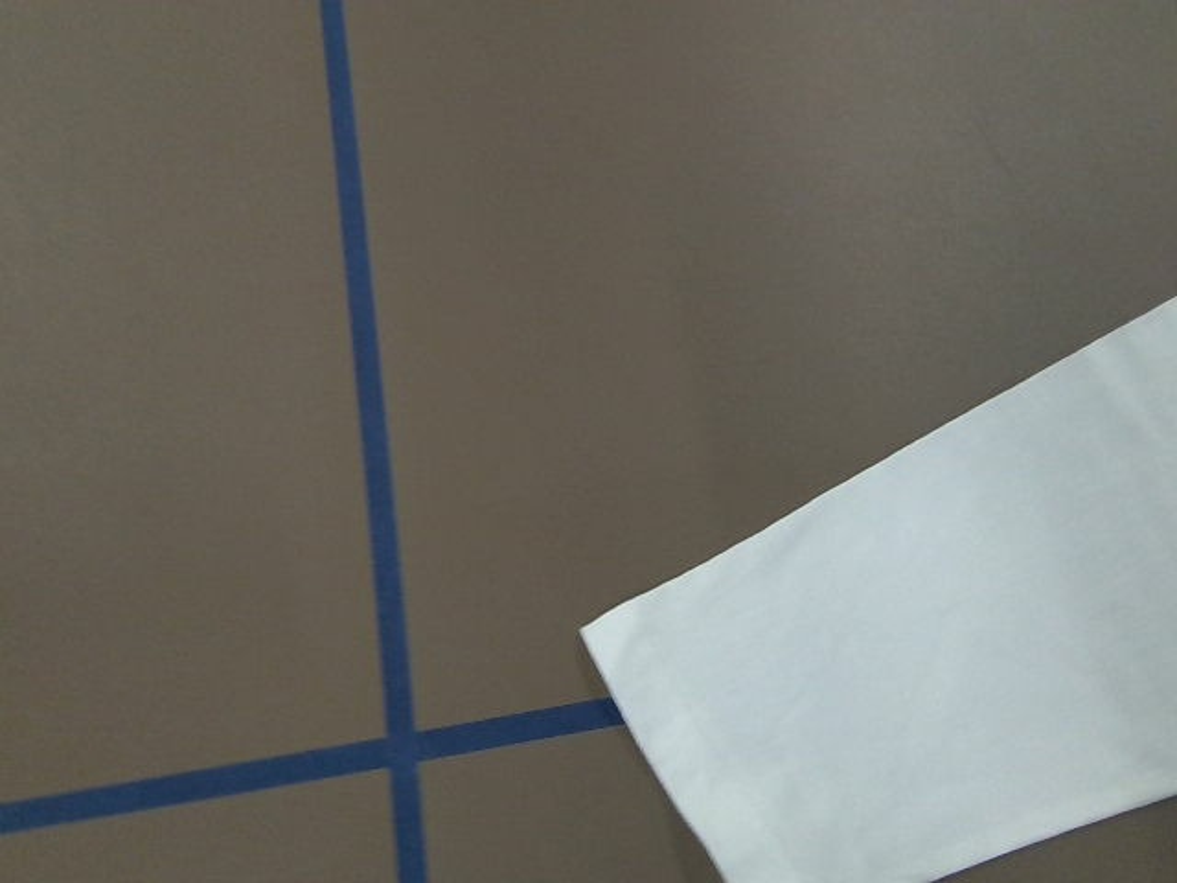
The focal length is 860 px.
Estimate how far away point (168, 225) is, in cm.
34.1
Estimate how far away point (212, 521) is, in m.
0.312
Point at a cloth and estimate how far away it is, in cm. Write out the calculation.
Pixel: (909, 685)
Opposite edges: (875, 465), (1075, 826)
Apparent size = √((1075 - 875)² + (826 - 465)²) = 413 px
Real size ≈ 14.4 cm
Depth = focal length × real size / apparent size = 860 × 14.4 / 413 = 30.0 cm
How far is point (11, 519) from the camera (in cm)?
30.8
